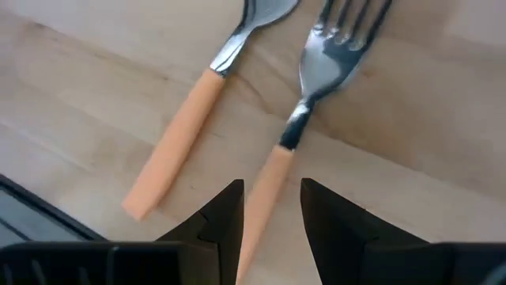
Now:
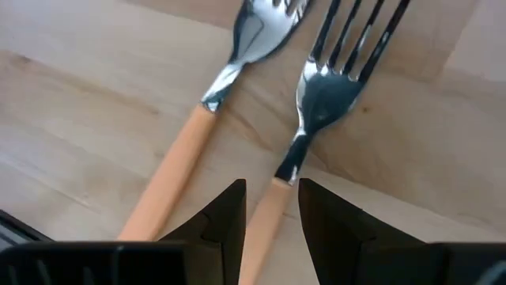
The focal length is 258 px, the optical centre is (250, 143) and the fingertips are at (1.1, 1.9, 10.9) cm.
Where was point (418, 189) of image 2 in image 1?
[417, 155]
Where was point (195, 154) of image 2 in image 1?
[200, 121]
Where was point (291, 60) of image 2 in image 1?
[299, 25]
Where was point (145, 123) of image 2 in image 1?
[154, 90]
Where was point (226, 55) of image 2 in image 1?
[237, 18]
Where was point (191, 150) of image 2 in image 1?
[196, 117]
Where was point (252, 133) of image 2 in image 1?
[258, 98]
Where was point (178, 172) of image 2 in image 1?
[182, 140]
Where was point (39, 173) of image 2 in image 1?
[53, 145]
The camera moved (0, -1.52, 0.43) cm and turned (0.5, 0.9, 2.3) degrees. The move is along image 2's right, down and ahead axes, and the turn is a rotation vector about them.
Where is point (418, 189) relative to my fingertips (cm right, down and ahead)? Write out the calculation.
Match in image 1: (417, 155)
Lens distortion: small
With the camera's turn undone = (417, 155) rotated by (-0.5, -0.9, -2.3) degrees = (412, 151)
Parallax in y = 151 - 189 = -38 px
Pixels from centre = 151 - 143 = 8 px
Depth = (focal length * move down - pixels from centre * move ahead) / parallax = (258 * (-1.52) - 8 * 0.43) / (-38) = (-392.16 - 3.44) / (-38) = -395.6 / (-38) = 10.4 cm
Right of the camera = (x - centre x) * depth / focal length = (418 - 250) * 10.4 / 258 = 6.8 cm
Down from the camera = (y - centre y) * depth / focal length = (189 - 143) * 10.4 / 258 = 1.9 cm
From the fingertips = (right, down, depth) - fingertips = (6.8, 1.9, 10.4) - (1.1, 1.9, 10.9) = (5.7, 0.0, -0.5) cm
Between the fingers? no
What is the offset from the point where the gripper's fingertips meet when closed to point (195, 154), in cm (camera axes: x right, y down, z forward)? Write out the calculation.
Match in image 1: (200, 121)
Lens distortion: small
With the camera's turn undone = (200, 121) rotated by (-0.5, -0.9, -2.3) degrees = (195, 125)
Parallax in y = 125 - 154 = -29 px
Pixels from centre = 125 - 143 = -18 px
Depth = (focal length * move down - pixels from centre * move ahead) / parallax = (258 * (-1.52) - (-18) * 0.43) / (-29) = (-392.16 - (-7.74)) / (-29) = -384.42 / (-29) = 13.3 cm
Right of the camera = (x - centre x) * depth / focal length = (195 - 250) * 13.3 / 258 = -2.8 cm
Down from the camera = (y - centre y) * depth / focal length = (154 - 143) * 13.3 / 258 = 0.6 cm
From the fingertips = (right, down, depth) - fingertips = (-2.8, 0.6, 13.3) - (1.1, 1.9, 10.9) = (-3.9, -1.3, 2.4) cm
Between the fingers? no
